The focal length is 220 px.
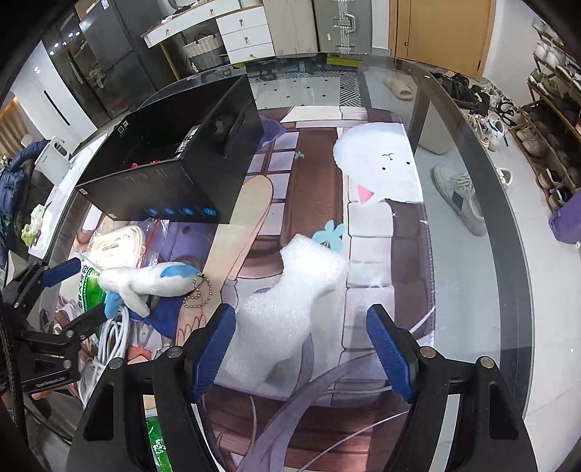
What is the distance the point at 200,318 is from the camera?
141 mm

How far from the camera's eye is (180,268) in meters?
0.127

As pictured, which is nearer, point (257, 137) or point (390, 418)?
point (390, 418)

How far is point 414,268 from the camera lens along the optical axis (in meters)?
0.138

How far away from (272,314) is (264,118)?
22.2cm

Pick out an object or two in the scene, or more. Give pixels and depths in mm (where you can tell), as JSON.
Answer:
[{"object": "green sachet", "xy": [89, 290]}, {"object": "bead chain", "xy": [198, 294]}, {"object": "bagged cream strap", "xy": [116, 243], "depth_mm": 159}, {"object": "coiled white cable", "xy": [116, 337]}, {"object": "black box", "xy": [174, 174], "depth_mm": 115}, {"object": "printed mat", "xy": [370, 254], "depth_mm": 146}]

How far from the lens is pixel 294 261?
0.415 ft

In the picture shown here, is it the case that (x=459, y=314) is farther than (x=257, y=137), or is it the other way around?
(x=459, y=314)

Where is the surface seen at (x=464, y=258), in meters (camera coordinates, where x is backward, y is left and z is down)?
(-0.555, -0.505, 0.021)

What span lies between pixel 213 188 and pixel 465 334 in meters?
0.677

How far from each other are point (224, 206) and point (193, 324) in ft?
0.295

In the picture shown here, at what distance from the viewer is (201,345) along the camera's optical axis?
7.6cm

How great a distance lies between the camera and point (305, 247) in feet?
0.425

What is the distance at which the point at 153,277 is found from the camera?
120 millimetres

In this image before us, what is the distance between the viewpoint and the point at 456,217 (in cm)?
60.9

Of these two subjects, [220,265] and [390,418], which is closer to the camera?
[390,418]

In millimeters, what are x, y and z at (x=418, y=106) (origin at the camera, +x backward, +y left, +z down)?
(-338, -240, -298)

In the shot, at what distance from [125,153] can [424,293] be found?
13.39 inches
